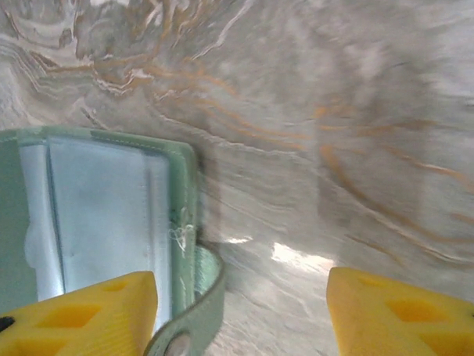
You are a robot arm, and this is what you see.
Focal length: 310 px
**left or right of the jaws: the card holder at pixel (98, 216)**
Left.

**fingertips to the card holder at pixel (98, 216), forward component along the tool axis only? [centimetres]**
4.6 centimetres.

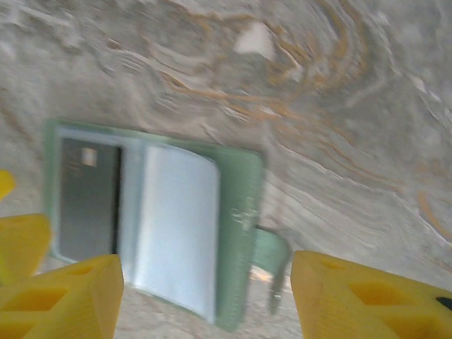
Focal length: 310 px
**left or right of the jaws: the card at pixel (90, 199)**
Left.

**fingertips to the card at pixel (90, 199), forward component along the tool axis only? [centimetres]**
10.4 centimetres.

